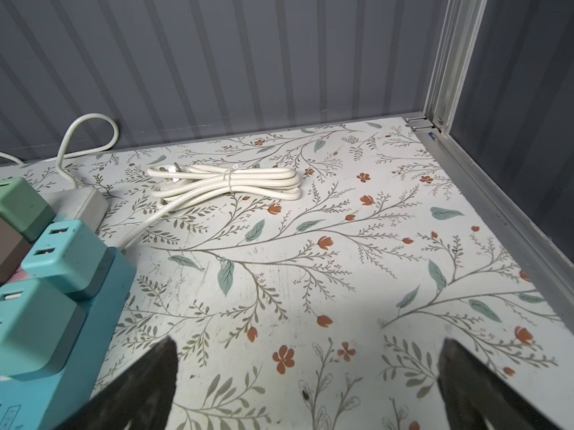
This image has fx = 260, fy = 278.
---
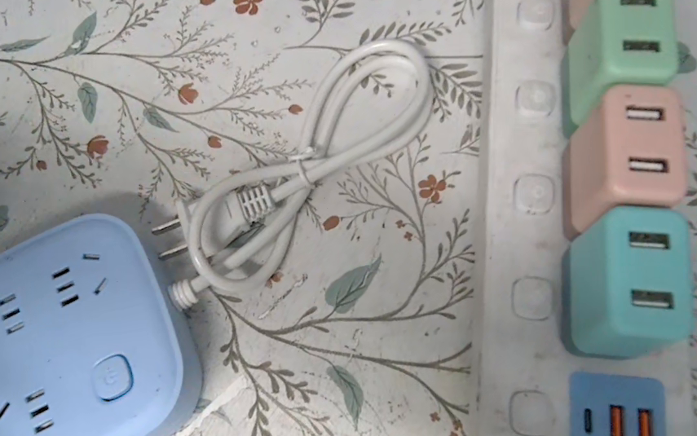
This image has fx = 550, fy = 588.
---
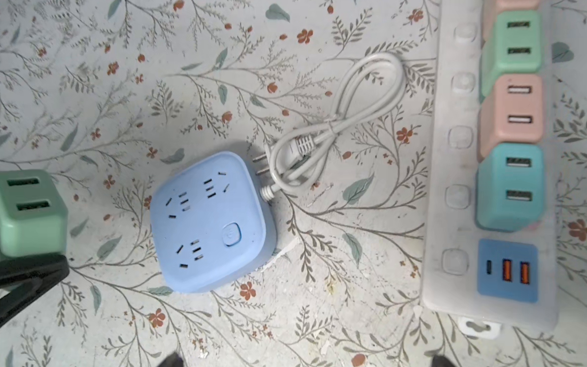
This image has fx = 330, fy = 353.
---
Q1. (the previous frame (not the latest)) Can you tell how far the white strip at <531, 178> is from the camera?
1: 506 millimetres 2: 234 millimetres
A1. 2

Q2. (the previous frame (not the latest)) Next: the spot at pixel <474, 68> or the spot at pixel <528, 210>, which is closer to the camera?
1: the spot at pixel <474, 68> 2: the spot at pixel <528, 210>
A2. 2

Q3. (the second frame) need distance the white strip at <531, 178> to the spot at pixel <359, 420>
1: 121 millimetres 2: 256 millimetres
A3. 1

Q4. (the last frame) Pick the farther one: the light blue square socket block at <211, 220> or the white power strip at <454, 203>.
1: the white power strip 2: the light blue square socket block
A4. 2

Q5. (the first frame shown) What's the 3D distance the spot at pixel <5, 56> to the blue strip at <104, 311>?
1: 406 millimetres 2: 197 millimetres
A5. 1

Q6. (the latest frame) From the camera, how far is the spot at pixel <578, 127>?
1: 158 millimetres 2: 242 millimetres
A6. 2

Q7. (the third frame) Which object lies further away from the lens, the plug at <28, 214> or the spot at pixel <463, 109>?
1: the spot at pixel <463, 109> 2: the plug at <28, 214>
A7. 1

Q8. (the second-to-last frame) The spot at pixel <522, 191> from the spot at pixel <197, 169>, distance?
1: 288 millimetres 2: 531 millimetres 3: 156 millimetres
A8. 3

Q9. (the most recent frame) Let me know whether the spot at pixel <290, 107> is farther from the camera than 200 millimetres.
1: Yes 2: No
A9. 1

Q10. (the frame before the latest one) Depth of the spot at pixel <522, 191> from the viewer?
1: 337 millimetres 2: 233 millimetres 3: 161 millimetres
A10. 2

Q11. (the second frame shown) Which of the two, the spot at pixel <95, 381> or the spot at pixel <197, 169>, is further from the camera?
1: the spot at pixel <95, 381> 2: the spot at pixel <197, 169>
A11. 2

